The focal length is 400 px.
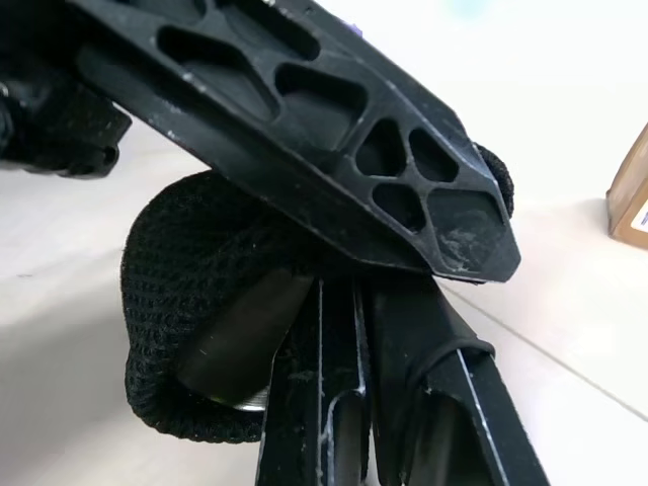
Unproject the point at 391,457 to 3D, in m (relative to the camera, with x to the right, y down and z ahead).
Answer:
(0.011, 0.033, 0.062)

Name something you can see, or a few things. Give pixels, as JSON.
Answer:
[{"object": "metal cup", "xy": [237, 330]}]

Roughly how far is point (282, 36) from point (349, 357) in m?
0.05

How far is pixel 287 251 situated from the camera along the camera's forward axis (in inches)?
2.89

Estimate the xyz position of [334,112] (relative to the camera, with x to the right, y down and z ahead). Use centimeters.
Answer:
(0.2, -2.0, 6.2)

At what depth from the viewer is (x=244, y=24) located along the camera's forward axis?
61 millimetres

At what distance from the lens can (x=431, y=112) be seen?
63 millimetres

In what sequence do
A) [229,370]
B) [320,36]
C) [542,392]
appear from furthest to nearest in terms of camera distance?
1. [542,392]
2. [229,370]
3. [320,36]

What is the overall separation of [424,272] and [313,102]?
0.108 ft

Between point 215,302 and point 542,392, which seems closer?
point 215,302

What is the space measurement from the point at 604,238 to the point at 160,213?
318mm

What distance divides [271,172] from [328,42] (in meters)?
0.02

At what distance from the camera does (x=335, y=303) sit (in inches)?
2.64

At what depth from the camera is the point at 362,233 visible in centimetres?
6.1

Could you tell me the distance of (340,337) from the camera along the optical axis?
2.42 inches

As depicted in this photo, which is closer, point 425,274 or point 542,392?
point 425,274

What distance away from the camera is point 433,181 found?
0.06 m

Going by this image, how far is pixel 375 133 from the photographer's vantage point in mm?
62
